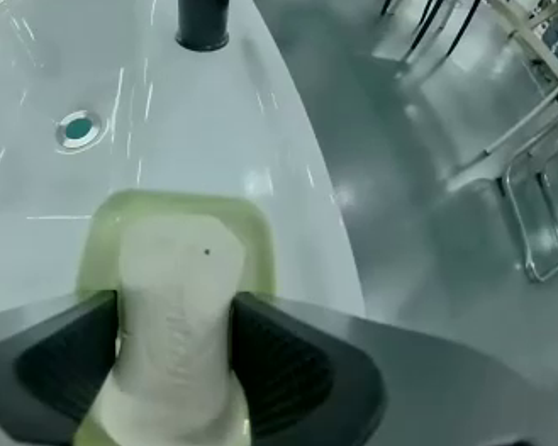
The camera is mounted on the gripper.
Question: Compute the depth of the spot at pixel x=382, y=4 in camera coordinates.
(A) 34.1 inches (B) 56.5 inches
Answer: B

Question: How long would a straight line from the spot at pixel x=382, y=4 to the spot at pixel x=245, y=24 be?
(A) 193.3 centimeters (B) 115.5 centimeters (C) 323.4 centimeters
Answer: A

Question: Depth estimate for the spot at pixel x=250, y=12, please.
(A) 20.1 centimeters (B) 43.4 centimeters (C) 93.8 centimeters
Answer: A

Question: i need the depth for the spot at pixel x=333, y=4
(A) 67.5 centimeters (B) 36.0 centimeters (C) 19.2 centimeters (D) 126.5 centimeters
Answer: D

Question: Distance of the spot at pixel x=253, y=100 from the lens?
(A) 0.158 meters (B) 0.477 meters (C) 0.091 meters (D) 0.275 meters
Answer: A

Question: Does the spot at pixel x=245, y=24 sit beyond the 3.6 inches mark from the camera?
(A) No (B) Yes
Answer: B

